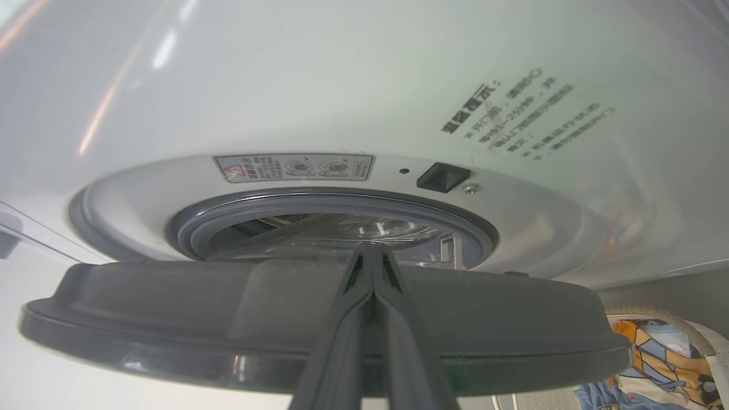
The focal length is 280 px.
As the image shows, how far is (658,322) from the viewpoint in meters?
0.325

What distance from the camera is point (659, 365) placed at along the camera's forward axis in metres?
0.313

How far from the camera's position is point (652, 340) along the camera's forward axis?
32.7 cm

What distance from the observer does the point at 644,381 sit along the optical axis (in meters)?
0.321

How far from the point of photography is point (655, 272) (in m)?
0.305

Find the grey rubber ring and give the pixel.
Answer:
(330, 199)

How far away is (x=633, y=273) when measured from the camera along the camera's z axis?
1.014ft
